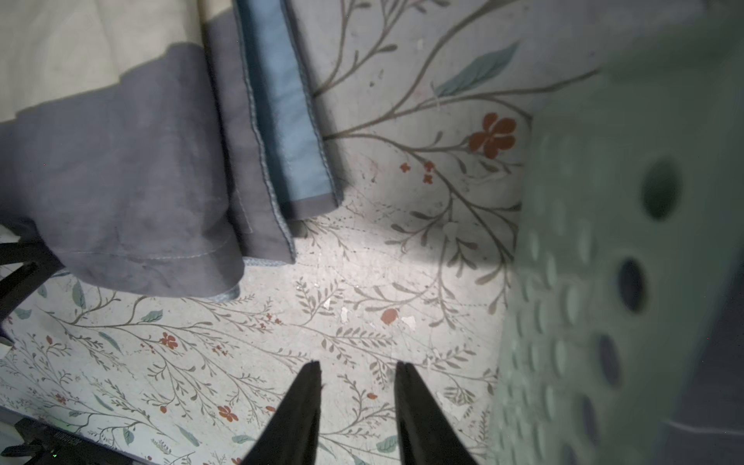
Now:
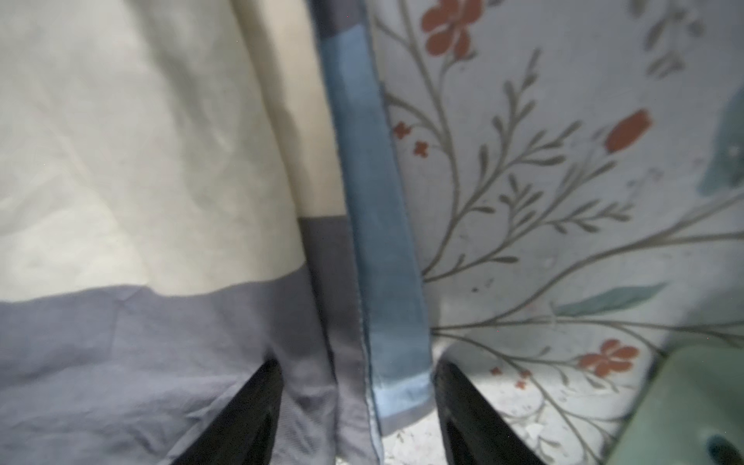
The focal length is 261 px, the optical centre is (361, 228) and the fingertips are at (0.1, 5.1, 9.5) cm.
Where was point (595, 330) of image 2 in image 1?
[474, 106]
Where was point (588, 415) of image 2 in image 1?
[490, 205]
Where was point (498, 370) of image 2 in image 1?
[406, 165]
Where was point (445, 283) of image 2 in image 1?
[349, 83]
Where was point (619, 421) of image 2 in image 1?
[520, 207]
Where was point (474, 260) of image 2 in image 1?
[365, 55]
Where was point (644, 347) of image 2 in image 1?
[519, 116]
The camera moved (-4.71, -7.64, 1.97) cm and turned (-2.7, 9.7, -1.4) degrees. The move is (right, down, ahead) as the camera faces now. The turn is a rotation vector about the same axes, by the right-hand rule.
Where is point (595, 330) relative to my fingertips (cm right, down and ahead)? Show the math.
Match in image 1: (474, 106)
Lens distortion: small
Without the rotation = (474, 106) rotated by (2.7, -9.7, 1.4) degrees = (429, 100)
Parallax in y = 100 - 330 = -230 px
Pixels from centre = 100 - 228 = -128 px
Depth = (focal length * move down - pixels from centre * move ahead) / parallax = (261 * (-7.64) - (-128) * 1.97) / (-230) = (-1994.04 - (-252.16)) / (-230) = -1741.88 / (-230) = 7.6 cm
Right of the camera ≈ 6.8 cm
Down from the camera ≈ 2.8 cm
Offset = (right, down, depth) - fingertips = (6.8, 2.8, 7.6) - (0.1, 5.1, 9.5) = (6.7, -2.3, -1.9) cm
Between the fingers? no
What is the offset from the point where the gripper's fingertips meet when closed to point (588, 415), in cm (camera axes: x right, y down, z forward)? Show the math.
Match in image 1: (490, 205)
Lens distortion: small
Without the rotation = (490, 205) rotated by (2.7, -9.7, 1.4) degrees = (440, 197)
Parallax in y = 197 - 415 = -218 px
Pixels from centre = 197 - 228 = -31 px
Depth = (focal length * move down - pixels from centre * move ahead) / parallax = (261 * (-7.64) - (-31) * 1.97) / (-218) = (-1994.04 - (-61.07)) / (-218) = -1932.97 / (-218) = 8.9 cm
Right of the camera ≈ 7.7 cm
Down from the camera ≈ 5.9 cm
Offset = (right, down, depth) - fingertips = (7.7, 5.9, 8.9) - (0.1, 5.1, 9.5) = (7.6, 0.8, -0.6) cm
Between the fingers? no
